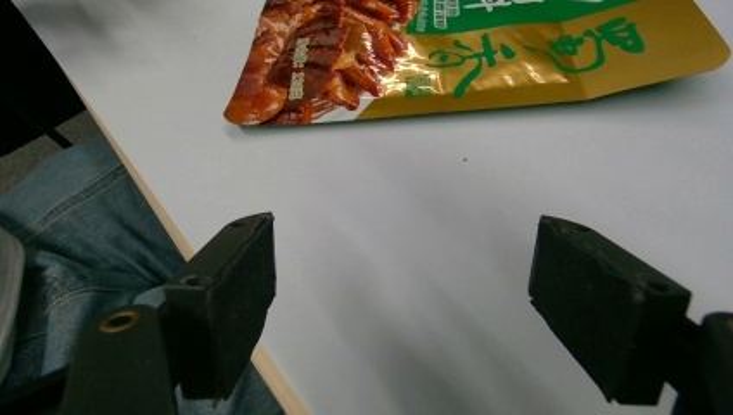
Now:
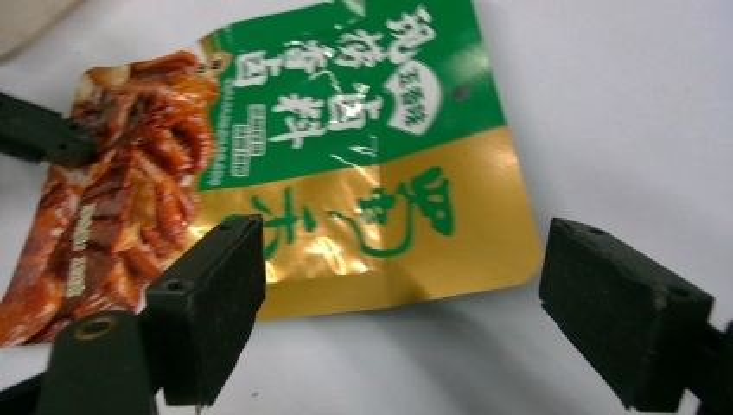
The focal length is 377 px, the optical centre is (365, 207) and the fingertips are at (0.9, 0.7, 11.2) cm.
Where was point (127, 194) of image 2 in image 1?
[341, 32]
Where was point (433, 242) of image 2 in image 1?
[624, 58]
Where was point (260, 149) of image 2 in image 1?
[455, 12]
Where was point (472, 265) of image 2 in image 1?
[666, 66]
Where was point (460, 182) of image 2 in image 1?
[646, 22]
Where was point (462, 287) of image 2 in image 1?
[659, 77]
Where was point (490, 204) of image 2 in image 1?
[677, 31]
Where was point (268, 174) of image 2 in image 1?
[465, 26]
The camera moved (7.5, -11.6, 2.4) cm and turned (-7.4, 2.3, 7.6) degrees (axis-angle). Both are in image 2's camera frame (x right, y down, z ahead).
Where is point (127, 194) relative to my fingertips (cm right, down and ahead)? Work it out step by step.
In image 1: (341, 32)
Lens distortion: small
With the camera's turn undone = (341, 32) rotated by (7.4, -2.3, -7.6) degrees = (295, -26)
Disparity in y = -26 - 194 = -220 px
Pixels from centre = -26 - 207 = -233 px
Depth = (focal length × move down - pixels from centre × move ahead) / disparity = (377 × (-11.6) - (-233) × 2.4) / (-220) = (-4373.2 - (-559.2)) / (-220) = -3814 / (-220) = 17.3 cm
Right of the camera ≈ -11.1 cm
Down from the camera ≈ -0.6 cm
Offset = (right, down, depth) - fingertips = (-11.1, -0.6, 17.3) - (0.9, 0.7, 11.2) = (-12.0, -1.3, 6.1) cm
Is that point where the fingertips would close? no
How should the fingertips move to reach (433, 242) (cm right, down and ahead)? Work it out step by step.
In image 1: (624, 58)
Lens distortion: small
With the camera's turn undone = (624, 58) rotated by (7.4, -2.3, -7.6) degrees = (593, -31)
Disparity in y = -31 - 242 = -273 px
Pixels from centre = -31 - 207 = -238 px
Depth = (focal length × move down - pixels from centre × move ahead) / disparity = (377 × (-11.6) - (-238) × 2.4) / (-273) = (-4373.2 - (-571.2)) / (-273) = -3802 / (-273) = 13.9 cm
Right of the camera = (x - centre x) × depth / focal length = (433 - 365) × 13.9 / 377 = 2.5 cm
Down from the camera = (y - centre y) × depth / focal length = (242 - 207) × 13.9 / 377 = 1.3 cm
Offset = (right, down, depth) - fingertips = (2.5, 1.3, 13.9) - (0.9, 0.7, 11.2) = (1.6, 0.6, 2.7) cm
Is that point where the fingertips would close? no
